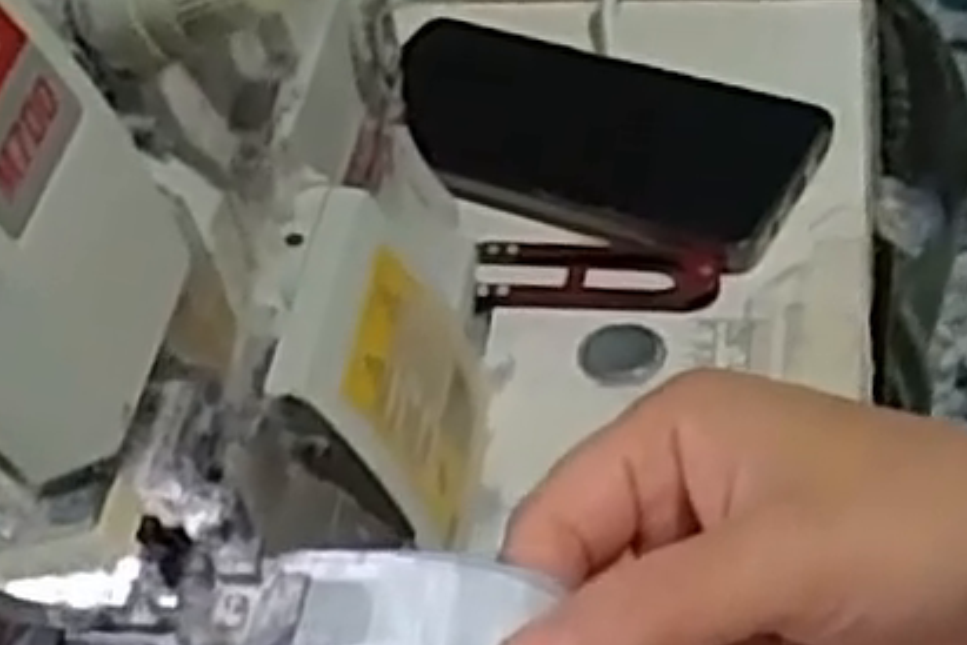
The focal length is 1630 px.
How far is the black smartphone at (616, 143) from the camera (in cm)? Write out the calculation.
Edges: (400, 72), (817, 170)
Physical size across the view ≈ 14.7 cm
Size in pixels = √((817 − 400)² + (170 − 72)²) = 428 px
Distance = focal length × physical size / size in pixels = 1630 × 14.7 / 428 = 56.0 cm
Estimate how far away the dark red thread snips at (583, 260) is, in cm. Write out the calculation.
Edges: (479, 279), (720, 284)
Physical size across the view ≈ 7.6 cm
Size in pixels = √((720 − 479)² + (284 − 279)²) = 241 px
Distance = focal length × physical size / size in pixels = 1630 × 7.6 / 241 = 51.4 cm
